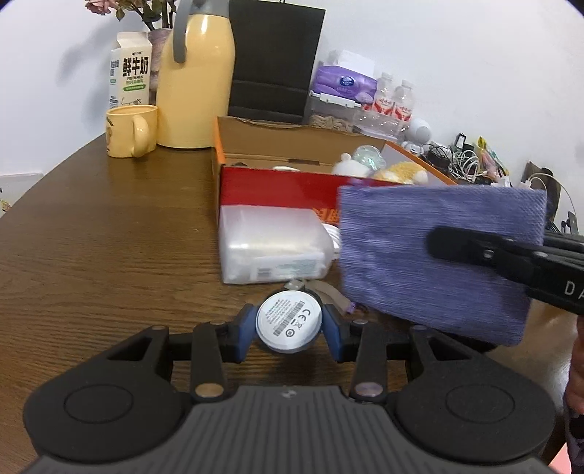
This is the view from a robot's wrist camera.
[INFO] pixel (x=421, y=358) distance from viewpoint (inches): 2.9
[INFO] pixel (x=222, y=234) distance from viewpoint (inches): 7.7
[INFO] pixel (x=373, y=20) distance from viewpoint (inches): 20.3
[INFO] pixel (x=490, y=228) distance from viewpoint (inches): 4.8
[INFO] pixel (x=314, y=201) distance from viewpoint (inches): 10.0
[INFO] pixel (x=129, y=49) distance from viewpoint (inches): 13.9
